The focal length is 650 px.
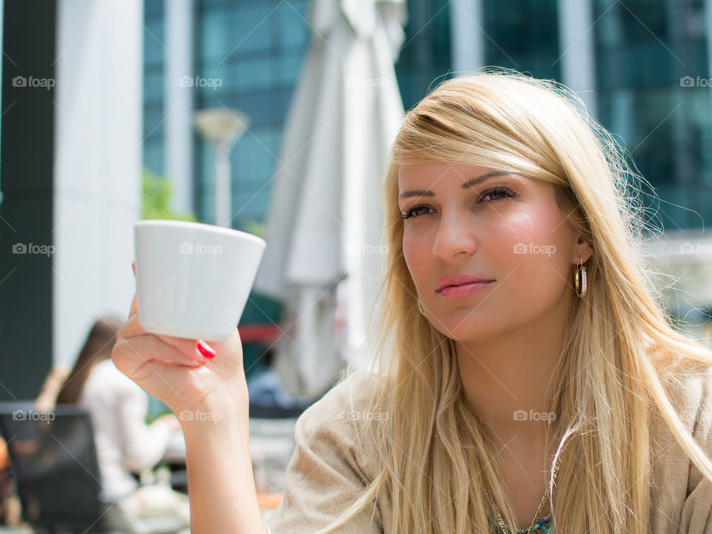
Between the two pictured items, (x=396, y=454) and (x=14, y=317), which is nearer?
(x=396, y=454)

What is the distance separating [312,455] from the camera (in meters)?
1.37

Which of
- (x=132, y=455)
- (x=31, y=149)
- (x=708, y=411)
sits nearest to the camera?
(x=708, y=411)

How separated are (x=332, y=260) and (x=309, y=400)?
1.04 metres

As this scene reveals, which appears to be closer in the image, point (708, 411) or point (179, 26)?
point (708, 411)

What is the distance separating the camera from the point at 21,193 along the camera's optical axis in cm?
454

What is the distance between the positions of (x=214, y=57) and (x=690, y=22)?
17.2 m

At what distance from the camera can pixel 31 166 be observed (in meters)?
4.59

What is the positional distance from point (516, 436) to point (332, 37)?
3.15 meters

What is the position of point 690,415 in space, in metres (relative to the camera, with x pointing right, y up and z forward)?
(0.67, -0.30, 1.31)

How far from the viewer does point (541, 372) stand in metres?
1.51

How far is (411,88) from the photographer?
19.0 meters

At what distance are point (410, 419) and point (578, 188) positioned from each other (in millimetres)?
625

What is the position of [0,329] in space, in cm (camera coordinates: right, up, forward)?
(-252, -45, 459)

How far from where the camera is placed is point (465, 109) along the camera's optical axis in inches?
54.0

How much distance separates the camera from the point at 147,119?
2649 centimetres

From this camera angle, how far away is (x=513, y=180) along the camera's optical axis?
1325 mm

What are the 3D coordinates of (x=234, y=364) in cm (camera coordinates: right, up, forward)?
(-22, -18, 119)

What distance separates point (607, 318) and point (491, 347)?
0.27m

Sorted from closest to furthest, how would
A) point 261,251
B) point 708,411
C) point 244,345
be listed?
1. point 261,251
2. point 708,411
3. point 244,345

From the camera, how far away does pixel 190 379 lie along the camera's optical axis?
113cm

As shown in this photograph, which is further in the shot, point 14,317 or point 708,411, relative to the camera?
point 14,317

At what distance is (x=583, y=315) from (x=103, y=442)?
3023 millimetres
